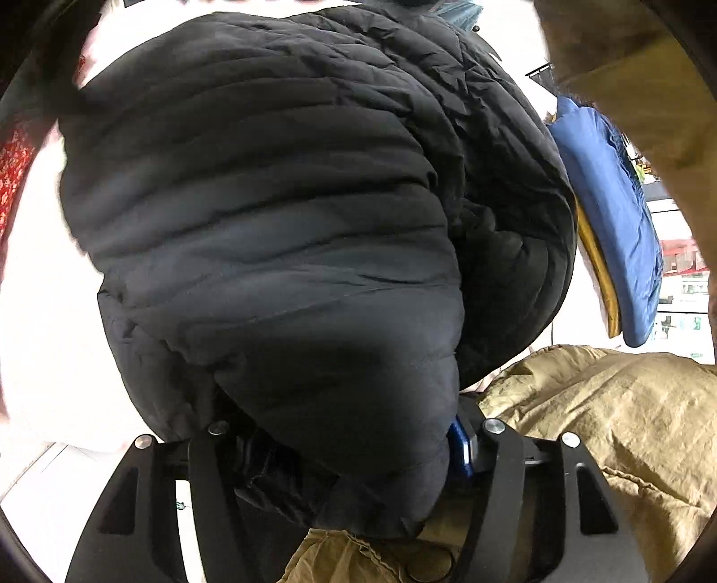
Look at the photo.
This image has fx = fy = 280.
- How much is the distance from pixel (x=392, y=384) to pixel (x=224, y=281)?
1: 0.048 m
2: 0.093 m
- 1
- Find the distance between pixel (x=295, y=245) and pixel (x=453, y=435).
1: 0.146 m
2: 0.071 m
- 2
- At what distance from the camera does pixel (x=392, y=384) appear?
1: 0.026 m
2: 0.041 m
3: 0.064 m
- 3
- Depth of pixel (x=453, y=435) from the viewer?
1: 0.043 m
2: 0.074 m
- 2
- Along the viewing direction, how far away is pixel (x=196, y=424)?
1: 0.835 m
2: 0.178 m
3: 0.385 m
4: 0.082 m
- 4
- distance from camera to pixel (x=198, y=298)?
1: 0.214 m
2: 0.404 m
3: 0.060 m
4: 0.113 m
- 3
